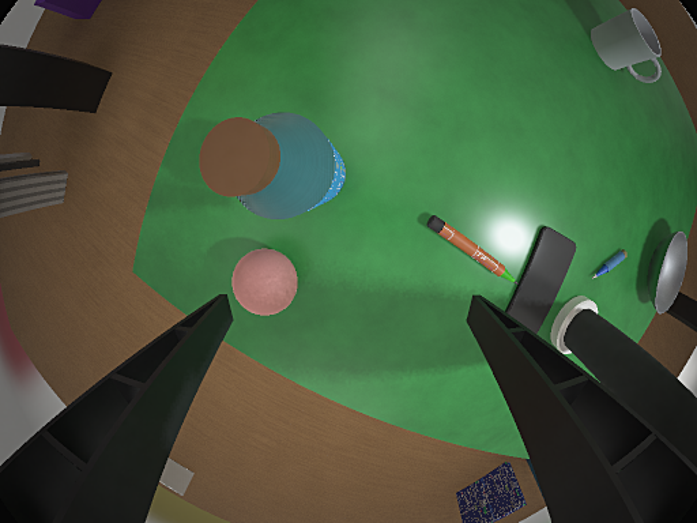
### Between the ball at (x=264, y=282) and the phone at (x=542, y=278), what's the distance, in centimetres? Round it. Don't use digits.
thirty-two centimetres

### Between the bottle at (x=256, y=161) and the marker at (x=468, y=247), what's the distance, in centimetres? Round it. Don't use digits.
twenty-three centimetres

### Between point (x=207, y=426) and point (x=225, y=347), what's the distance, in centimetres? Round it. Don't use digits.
seventy-nine centimetres

